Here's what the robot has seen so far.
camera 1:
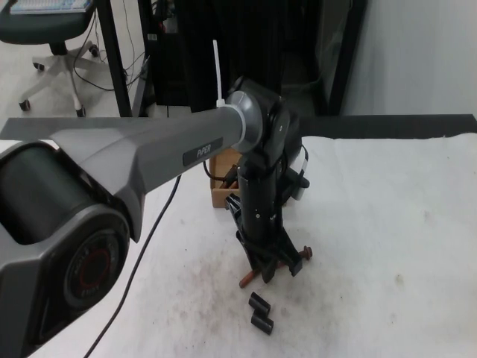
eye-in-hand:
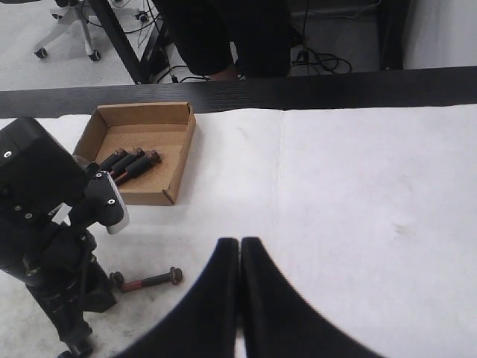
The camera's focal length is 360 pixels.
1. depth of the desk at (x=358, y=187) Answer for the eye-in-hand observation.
About 45.8 cm
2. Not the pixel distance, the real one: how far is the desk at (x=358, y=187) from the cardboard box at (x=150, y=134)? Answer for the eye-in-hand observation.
About 31.9 cm
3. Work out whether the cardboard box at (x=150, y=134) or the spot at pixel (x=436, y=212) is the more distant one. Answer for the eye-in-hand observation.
The cardboard box at (x=150, y=134)
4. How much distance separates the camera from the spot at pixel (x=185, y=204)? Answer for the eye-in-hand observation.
About 49.2 cm
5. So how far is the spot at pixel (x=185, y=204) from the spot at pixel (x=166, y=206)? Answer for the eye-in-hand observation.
About 2.6 cm
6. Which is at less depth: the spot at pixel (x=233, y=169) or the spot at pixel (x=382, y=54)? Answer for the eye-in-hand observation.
The spot at pixel (x=233, y=169)
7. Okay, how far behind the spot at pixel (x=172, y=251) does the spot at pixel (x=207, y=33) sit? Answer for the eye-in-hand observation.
About 48.5 cm
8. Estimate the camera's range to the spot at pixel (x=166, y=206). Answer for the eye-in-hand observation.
About 49.4 cm
